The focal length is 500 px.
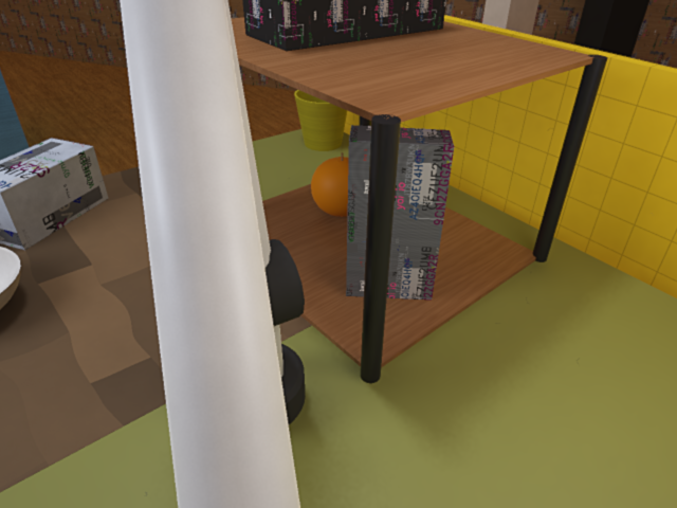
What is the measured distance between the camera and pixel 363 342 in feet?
1.360

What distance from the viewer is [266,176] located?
0.763 meters

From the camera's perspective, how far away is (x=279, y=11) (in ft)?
1.394

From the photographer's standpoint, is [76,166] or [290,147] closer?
[76,166]

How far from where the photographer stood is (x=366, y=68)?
0.403m

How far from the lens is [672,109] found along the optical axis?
1.669ft

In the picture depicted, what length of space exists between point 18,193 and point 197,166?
47.4cm

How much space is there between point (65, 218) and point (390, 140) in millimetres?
497

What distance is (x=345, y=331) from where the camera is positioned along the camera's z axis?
482 mm

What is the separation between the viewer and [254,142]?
0.866 meters

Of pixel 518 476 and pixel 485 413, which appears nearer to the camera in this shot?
pixel 518 476

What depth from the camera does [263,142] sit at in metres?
0.867

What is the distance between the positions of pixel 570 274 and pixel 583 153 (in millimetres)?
158

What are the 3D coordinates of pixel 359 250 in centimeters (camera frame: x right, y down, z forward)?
(2.0, -0.4, 49.0)

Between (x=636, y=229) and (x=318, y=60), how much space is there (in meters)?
0.433

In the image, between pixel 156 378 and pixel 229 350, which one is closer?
pixel 229 350

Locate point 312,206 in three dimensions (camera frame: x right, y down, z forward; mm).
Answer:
(-34, -63, 678)
